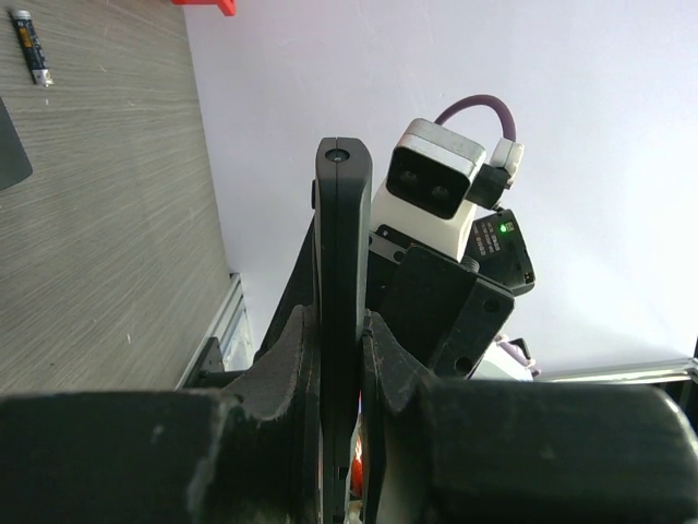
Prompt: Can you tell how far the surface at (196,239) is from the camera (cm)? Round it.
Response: 58

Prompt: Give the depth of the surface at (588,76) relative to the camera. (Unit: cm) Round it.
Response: 70

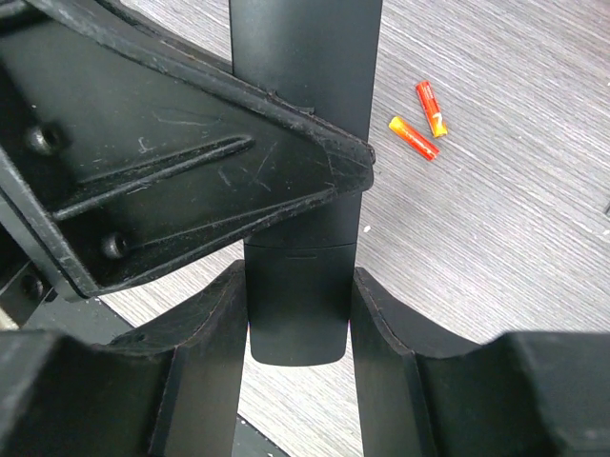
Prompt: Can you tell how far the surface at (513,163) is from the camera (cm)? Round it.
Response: 28

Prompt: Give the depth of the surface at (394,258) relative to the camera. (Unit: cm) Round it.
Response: 29

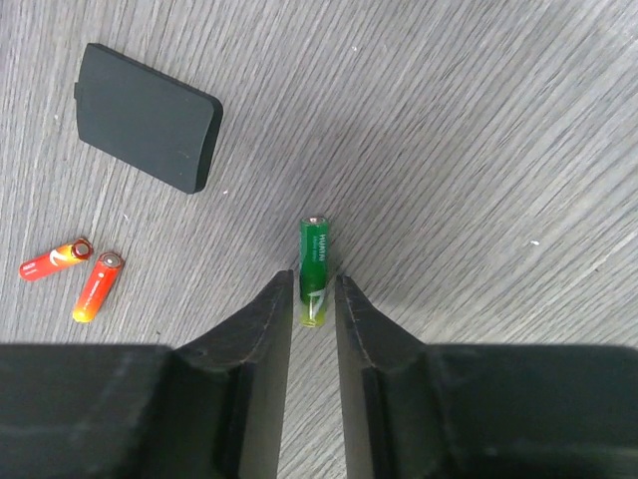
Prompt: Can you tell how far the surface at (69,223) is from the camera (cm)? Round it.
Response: 18

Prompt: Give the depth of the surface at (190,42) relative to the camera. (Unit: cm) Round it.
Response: 13

